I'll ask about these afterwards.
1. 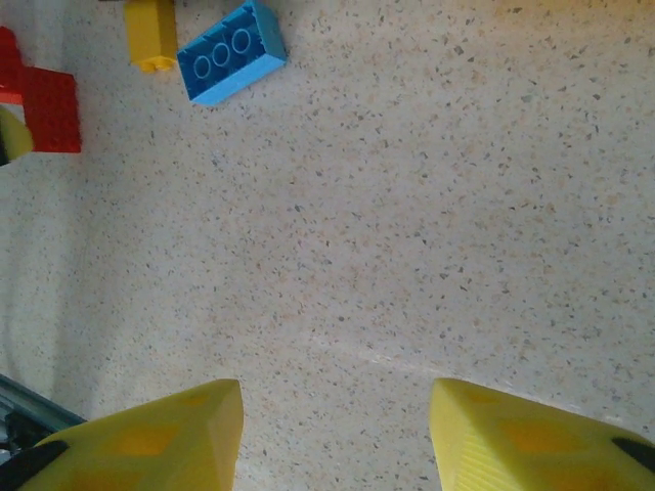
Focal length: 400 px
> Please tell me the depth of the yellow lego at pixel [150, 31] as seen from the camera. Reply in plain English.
Seen from the camera, the yellow lego at pixel [150, 31] lies at a depth of 26.1cm.
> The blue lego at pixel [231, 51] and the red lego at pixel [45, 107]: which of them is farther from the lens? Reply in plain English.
For the blue lego at pixel [231, 51] versus the red lego at pixel [45, 107], the deeper object is the red lego.
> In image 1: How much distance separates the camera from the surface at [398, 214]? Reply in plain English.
The surface at [398, 214] appears at a camera distance of 22.3cm.
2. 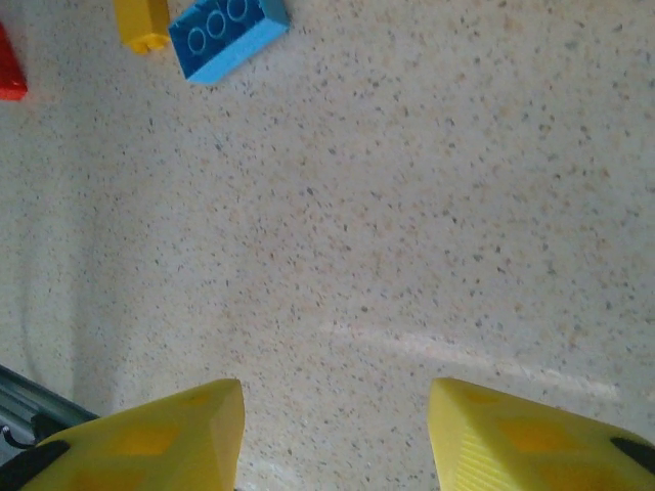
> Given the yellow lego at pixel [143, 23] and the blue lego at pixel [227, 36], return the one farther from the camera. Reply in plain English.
Measured from the camera, the farther of the yellow lego at pixel [143, 23] and the blue lego at pixel [227, 36] is the yellow lego.
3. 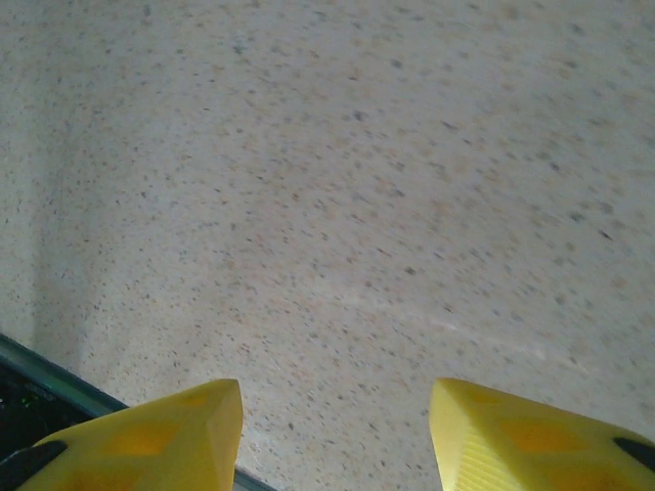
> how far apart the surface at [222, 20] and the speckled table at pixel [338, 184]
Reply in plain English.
The 3D distance between the surface at [222, 20] and the speckled table at pixel [338, 184] comes to 9.9cm.
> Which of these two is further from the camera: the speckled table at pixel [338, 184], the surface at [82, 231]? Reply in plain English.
From the camera's viewpoint, the farther of the speckled table at pixel [338, 184] and the surface at [82, 231] is the surface at [82, 231].
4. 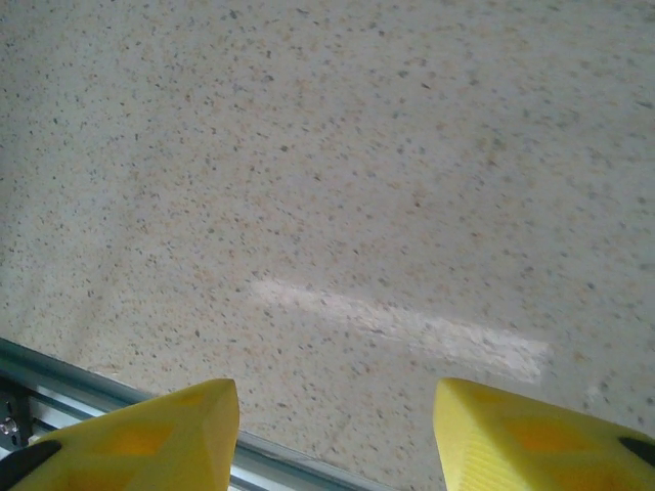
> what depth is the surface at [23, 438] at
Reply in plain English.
Seen from the camera, the surface at [23, 438] lies at a depth of 36.6cm.
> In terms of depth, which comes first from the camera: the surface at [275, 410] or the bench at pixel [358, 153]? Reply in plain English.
Looking at the surface at [275, 410] and the bench at pixel [358, 153], what sits nearer the lens is the bench at pixel [358, 153].
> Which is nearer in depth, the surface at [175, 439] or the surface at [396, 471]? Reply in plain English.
For the surface at [175, 439] versus the surface at [396, 471], closer to the camera is the surface at [175, 439].
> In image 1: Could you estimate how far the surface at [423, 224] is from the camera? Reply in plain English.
From the lens, the surface at [423, 224] is about 21.7cm away.
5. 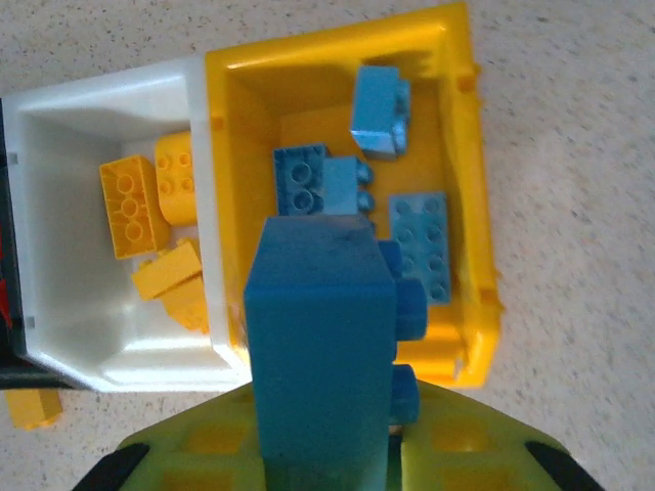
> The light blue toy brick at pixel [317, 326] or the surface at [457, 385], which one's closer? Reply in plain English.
In the depth comparison of the surface at [457, 385] and the light blue toy brick at pixel [317, 326], the closer one is the light blue toy brick at pixel [317, 326].
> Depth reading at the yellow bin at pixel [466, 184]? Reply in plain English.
Along the camera's viewing axis, the yellow bin at pixel [466, 184] is 16.9cm out.
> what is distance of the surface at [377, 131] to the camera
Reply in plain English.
The estimated depth of the surface at [377, 131] from the camera is 18.5cm.
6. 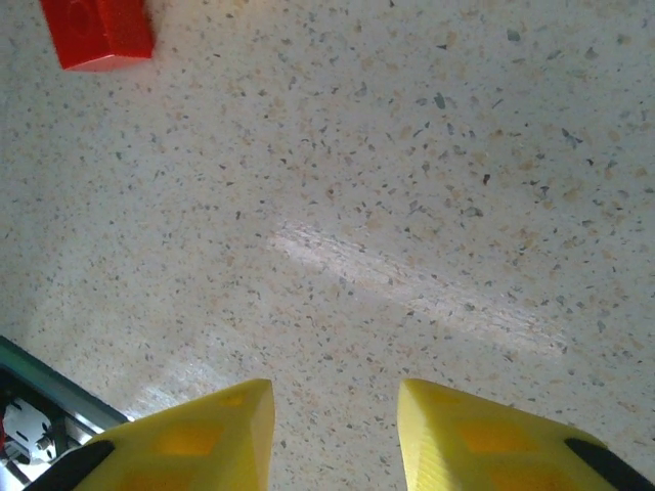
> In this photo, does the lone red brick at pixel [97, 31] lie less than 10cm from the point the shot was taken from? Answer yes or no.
No
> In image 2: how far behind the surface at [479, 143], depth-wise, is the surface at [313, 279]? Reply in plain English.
Depth-wise, the surface at [313, 279] exceeds the surface at [479, 143] by 6.3cm.
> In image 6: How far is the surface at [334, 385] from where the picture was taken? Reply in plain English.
The image puts the surface at [334, 385] at a depth of 19.2cm.
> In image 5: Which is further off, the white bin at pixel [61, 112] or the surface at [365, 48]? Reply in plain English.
Between the white bin at pixel [61, 112] and the surface at [365, 48], the one lying at greater depth is the white bin at pixel [61, 112].
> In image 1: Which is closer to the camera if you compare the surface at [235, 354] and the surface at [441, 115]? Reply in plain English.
Between the surface at [235, 354] and the surface at [441, 115], the one that comes first in depth is the surface at [441, 115].
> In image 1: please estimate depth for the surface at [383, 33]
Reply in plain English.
Seen from the camera, the surface at [383, 33] lies at a depth of 20.8cm.
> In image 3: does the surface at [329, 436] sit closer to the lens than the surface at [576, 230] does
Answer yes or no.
No
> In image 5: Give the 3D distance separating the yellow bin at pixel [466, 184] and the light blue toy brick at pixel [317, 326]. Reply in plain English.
Between the yellow bin at pixel [466, 184] and the light blue toy brick at pixel [317, 326], the distance is 13.5cm.
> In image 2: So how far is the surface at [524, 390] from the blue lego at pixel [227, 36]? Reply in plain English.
The surface at [524, 390] and the blue lego at pixel [227, 36] are 23.5cm apart.
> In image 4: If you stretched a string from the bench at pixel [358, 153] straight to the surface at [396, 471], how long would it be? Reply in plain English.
Measured in 3D, the distance from the bench at pixel [358, 153] to the surface at [396, 471] is 18.2cm.
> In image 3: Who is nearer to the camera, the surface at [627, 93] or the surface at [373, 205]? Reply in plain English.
Of the surface at [627, 93] and the surface at [373, 205], the lower depth value goes to the surface at [627, 93].
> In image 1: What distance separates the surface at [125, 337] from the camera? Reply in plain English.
The camera is separated from the surface at [125, 337] by 36.3cm.
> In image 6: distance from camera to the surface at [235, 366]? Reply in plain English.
The surface at [235, 366] lies at roughly 21.6cm from the camera.
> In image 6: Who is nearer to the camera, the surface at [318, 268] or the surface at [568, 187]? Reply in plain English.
Between the surface at [318, 268] and the surface at [568, 187], the one closer to the camera is the surface at [568, 187].
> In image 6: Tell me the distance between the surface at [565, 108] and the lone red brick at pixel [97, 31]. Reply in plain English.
The distance from the surface at [565, 108] to the lone red brick at pixel [97, 31] is 16.3cm.
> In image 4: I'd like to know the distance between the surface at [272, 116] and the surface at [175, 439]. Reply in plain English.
The segment joining the surface at [272, 116] and the surface at [175, 439] has a length of 18.1cm.
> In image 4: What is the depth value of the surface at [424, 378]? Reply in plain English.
The camera sees the surface at [424, 378] at a depth of 21.4cm.
